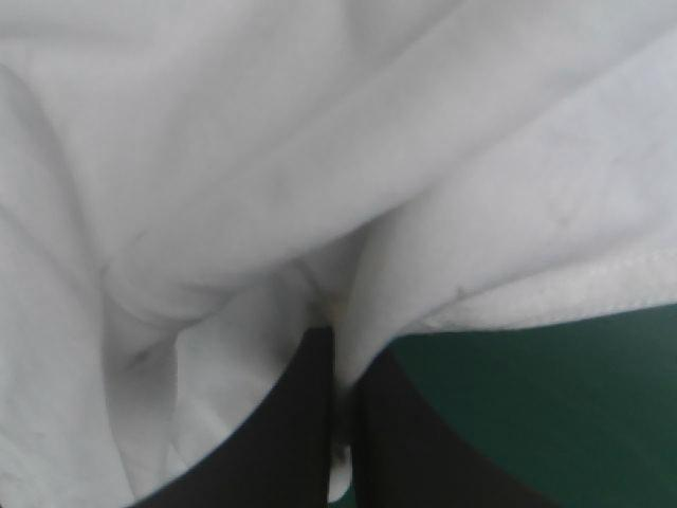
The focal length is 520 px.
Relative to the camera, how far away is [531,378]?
0.122 m

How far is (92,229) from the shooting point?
0.405 ft

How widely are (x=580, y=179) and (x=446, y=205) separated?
2.5 cm

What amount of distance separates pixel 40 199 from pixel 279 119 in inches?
2.41

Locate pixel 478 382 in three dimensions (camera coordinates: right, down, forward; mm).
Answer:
(34, 37, 126)

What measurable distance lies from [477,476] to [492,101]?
0.195ft

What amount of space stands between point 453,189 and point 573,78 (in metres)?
0.028

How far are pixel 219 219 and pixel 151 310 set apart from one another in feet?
0.102

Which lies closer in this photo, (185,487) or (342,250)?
(185,487)

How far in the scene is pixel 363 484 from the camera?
0.083 m

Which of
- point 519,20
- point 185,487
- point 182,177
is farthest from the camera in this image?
point 182,177

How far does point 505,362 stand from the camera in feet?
0.399

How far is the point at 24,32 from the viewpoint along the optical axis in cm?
10.4

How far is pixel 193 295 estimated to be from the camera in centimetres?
11.9

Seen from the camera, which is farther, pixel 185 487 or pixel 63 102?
pixel 63 102

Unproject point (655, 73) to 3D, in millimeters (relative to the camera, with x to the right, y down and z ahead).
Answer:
(55, -27, 92)

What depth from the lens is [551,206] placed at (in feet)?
0.330

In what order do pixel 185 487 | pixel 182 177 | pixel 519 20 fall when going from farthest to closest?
pixel 182 177 → pixel 519 20 → pixel 185 487

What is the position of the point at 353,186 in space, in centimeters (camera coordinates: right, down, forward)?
(0.3, -0.8, 9.9)

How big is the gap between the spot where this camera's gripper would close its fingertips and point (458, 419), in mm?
35

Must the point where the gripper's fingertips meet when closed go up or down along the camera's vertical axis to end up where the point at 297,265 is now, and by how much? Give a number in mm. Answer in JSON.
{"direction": "up", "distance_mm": 24}

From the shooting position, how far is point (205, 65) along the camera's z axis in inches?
4.07

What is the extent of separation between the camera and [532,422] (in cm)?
12.9

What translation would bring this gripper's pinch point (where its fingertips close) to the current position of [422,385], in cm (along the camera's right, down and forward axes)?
(2.0, 0.6, 0.7)

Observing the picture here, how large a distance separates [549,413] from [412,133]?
0.258 ft

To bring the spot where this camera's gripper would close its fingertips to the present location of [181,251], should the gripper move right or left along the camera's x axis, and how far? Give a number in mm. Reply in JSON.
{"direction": "left", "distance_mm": 35}
